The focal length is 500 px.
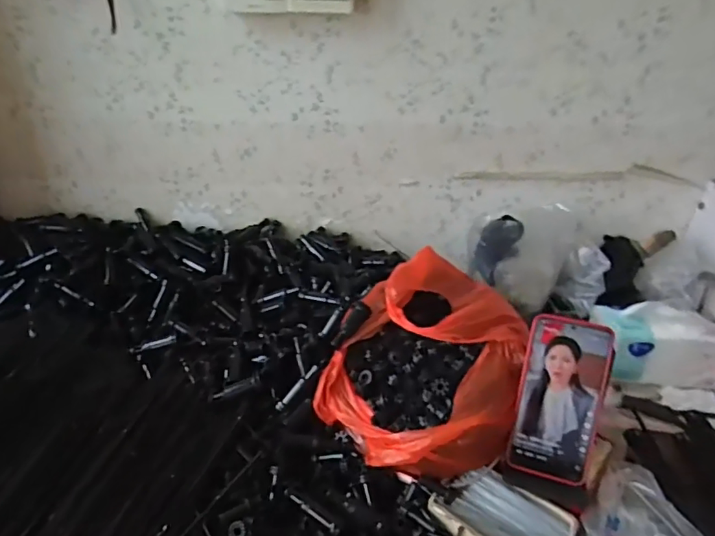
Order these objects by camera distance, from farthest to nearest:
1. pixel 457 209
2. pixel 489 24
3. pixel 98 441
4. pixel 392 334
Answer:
pixel 457 209 → pixel 489 24 → pixel 392 334 → pixel 98 441

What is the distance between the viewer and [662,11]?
0.739 m

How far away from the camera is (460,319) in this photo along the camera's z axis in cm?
57.9

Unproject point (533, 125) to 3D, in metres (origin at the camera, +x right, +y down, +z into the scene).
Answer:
(0.258, -0.212, 0.784)

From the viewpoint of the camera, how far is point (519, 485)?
542 millimetres

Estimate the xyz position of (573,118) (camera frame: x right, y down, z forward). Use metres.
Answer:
(0.314, -0.220, 0.781)

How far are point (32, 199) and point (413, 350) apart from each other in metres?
0.683

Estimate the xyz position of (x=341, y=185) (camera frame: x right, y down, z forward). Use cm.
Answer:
(-3.0, -13.3, 82.2)

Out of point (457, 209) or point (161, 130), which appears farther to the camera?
point (457, 209)

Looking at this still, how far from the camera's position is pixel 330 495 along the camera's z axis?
0.497 m

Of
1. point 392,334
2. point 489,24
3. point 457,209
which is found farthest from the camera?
point 457,209

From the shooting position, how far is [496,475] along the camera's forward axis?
1.814 feet

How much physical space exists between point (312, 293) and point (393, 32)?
15.19 inches

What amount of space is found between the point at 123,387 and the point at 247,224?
37.7 cm

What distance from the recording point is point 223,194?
0.817 meters

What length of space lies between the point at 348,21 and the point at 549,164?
14.84 inches

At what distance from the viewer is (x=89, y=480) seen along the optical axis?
0.457 metres

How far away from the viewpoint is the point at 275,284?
0.748m

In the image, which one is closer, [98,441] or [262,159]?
[98,441]

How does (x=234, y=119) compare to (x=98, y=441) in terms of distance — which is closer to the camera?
(x=98, y=441)

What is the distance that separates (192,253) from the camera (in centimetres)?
77.8

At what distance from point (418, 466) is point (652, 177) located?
2.008ft

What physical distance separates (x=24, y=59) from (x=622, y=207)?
37.32 inches
